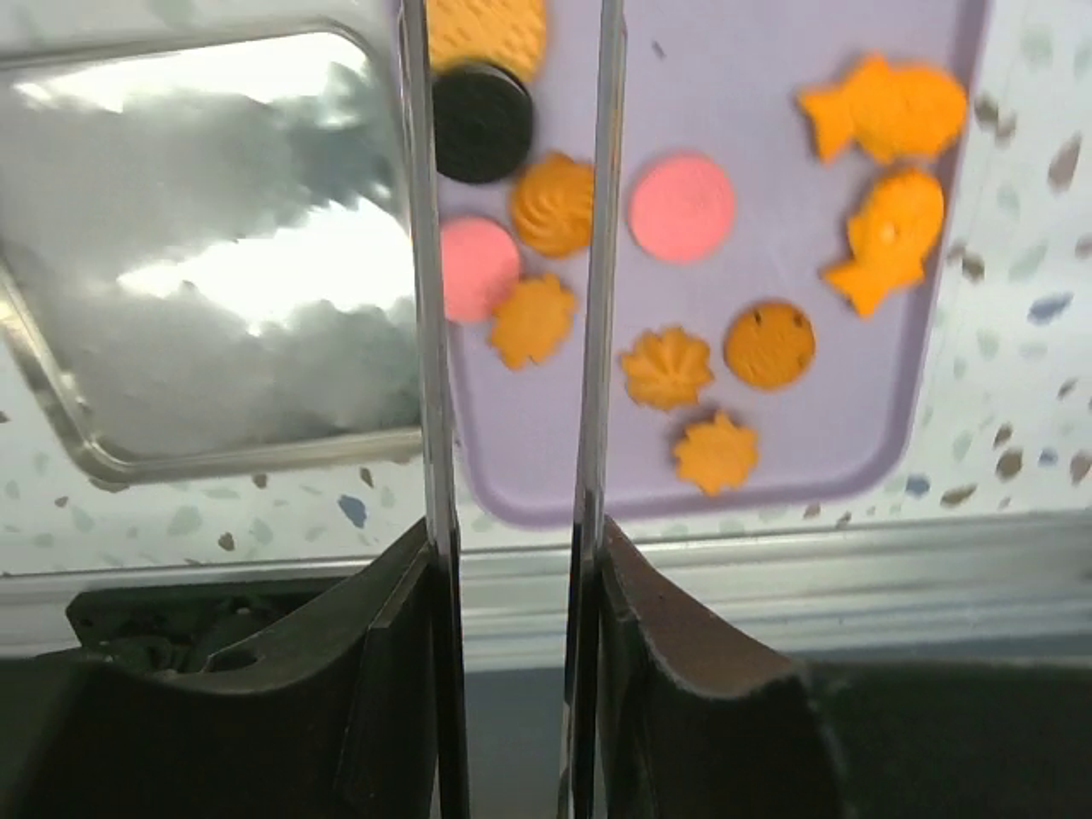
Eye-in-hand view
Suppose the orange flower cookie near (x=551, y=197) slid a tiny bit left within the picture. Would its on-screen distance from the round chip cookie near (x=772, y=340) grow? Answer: yes
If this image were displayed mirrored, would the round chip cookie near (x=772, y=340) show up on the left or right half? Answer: left
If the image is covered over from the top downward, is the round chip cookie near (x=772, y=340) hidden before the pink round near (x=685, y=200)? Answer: no
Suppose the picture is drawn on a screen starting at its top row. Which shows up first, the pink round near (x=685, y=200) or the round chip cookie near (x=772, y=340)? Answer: the pink round
